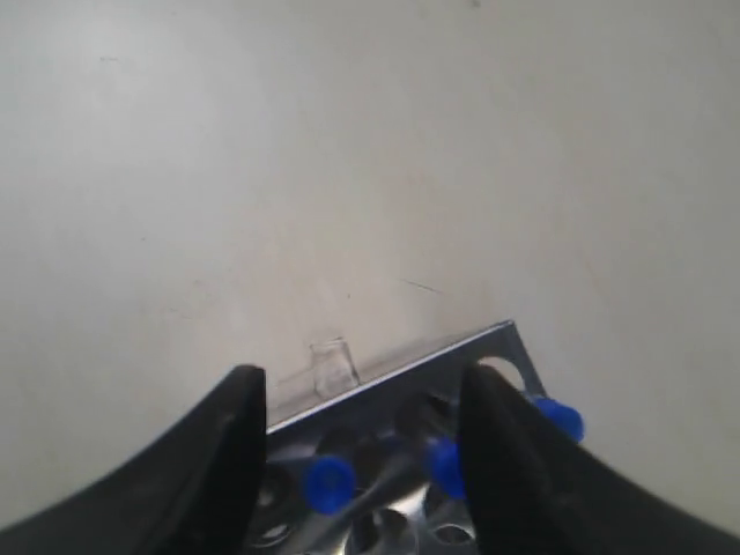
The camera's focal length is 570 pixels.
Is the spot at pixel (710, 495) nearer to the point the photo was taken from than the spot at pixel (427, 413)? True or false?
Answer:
false
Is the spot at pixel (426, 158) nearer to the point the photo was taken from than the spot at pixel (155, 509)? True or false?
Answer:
false
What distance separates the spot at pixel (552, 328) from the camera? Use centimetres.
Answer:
28.7 cm
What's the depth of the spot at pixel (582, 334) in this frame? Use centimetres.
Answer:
29.0 cm
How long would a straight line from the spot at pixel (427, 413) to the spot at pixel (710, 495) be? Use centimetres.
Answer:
19.8 cm
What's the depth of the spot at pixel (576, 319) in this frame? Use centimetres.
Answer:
29.1 cm
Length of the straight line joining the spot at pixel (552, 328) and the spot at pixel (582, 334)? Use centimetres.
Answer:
1.6 cm
